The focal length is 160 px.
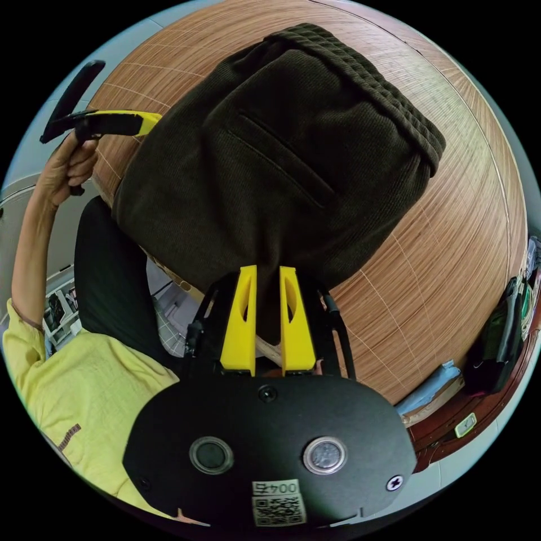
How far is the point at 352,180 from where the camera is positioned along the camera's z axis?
0.323 feet

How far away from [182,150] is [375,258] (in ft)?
0.807

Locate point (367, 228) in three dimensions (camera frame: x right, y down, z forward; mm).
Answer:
(75, -36, 107)

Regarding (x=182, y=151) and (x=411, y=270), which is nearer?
(x=182, y=151)

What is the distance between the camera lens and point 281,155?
0.105 metres

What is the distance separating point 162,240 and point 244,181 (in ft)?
0.357

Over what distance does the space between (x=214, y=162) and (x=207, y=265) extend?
0.333 ft

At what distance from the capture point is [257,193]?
12.5 cm

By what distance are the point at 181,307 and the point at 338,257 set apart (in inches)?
40.67

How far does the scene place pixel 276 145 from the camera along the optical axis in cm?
10.1

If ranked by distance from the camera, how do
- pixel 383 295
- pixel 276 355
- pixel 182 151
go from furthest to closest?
1. pixel 276 355
2. pixel 383 295
3. pixel 182 151

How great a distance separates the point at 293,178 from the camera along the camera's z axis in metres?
0.114

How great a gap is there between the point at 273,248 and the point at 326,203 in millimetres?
62

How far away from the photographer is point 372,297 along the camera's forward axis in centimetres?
20.1

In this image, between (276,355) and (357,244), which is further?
(276,355)

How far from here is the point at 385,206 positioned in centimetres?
9.6

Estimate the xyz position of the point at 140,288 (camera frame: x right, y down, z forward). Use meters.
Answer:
(-0.332, 0.037, 0.313)

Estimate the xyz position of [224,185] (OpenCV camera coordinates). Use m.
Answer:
(-0.041, -0.077, 0.119)

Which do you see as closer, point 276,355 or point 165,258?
point 165,258

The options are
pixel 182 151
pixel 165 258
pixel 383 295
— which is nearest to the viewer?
pixel 182 151

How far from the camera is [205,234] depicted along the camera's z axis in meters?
0.145

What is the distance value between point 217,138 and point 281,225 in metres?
0.095

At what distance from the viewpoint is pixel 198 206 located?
0.131 metres
